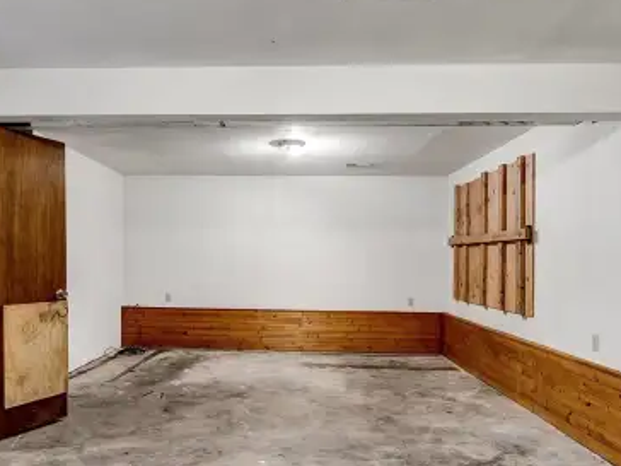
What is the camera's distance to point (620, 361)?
3657 millimetres

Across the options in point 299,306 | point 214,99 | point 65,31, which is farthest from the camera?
point 299,306

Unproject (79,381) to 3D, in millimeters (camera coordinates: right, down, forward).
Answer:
(-2429, 1557, 5660)

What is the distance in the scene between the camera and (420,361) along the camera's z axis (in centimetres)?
727

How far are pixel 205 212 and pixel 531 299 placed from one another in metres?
4.66

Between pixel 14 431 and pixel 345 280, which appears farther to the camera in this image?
pixel 345 280

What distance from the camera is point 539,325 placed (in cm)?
486

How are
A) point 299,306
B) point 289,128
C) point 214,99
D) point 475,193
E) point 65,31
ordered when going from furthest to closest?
point 299,306, point 475,193, point 289,128, point 214,99, point 65,31

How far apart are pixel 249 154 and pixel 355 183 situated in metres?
2.13

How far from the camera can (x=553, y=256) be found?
470cm

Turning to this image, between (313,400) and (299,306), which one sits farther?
(299,306)

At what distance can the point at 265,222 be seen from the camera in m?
8.02

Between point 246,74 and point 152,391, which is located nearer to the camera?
point 246,74

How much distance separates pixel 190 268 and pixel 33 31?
205 inches

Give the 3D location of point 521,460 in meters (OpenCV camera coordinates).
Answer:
(1.36, 1.48, 3.61)

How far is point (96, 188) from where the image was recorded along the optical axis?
6.91 metres

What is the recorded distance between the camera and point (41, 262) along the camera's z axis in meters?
4.17

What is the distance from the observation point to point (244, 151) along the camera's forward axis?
6.16 meters

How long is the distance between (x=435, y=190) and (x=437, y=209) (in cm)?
26

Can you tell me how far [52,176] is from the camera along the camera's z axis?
14.3ft

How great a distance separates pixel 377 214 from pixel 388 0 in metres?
5.38

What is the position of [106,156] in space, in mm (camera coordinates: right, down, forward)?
(-2371, -878, 6506)

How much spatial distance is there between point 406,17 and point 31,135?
2896 millimetres
